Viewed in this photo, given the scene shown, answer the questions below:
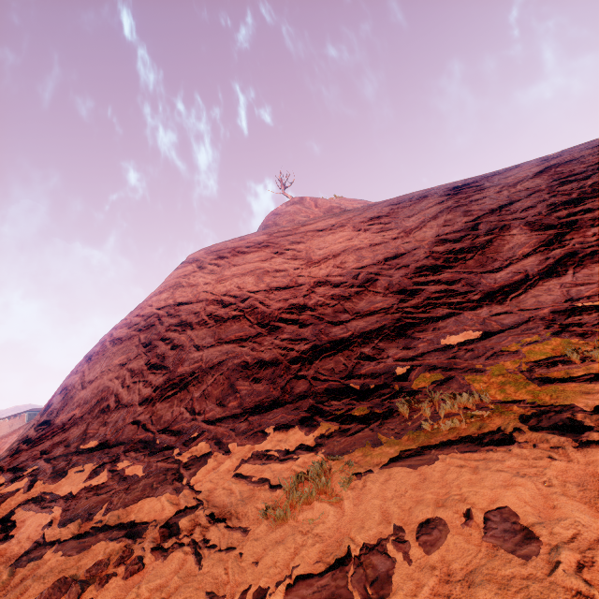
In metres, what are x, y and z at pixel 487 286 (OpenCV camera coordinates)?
(3.19, -0.21, 5.09)

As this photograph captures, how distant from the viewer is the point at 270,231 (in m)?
14.1

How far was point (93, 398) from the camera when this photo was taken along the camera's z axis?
6.46m

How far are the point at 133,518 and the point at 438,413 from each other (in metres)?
3.01

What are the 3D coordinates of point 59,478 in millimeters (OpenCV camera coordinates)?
(-3338, 2492, 4164)

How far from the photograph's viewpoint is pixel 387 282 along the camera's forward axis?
22.0 ft

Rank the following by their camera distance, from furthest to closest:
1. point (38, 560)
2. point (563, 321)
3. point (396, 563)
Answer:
point (563, 321)
point (38, 560)
point (396, 563)

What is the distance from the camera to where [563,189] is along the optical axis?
675 centimetres

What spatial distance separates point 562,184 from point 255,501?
29.7ft

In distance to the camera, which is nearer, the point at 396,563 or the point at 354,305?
the point at 396,563

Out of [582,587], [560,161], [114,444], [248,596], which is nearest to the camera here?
[582,587]

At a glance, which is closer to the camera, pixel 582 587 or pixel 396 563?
pixel 582 587

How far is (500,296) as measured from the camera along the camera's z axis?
15.4ft

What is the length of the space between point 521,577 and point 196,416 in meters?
4.43

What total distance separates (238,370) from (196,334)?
2.22m

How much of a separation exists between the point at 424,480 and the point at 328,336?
3.59m

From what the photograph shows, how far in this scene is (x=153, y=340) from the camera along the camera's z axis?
24.3ft

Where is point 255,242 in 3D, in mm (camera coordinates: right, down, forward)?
(-1868, -2380, 12586)

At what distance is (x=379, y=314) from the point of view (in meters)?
5.68

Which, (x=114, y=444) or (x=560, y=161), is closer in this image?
(x=114, y=444)

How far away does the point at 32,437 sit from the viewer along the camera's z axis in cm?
639

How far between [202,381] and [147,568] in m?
3.47

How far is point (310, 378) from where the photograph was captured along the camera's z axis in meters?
4.55
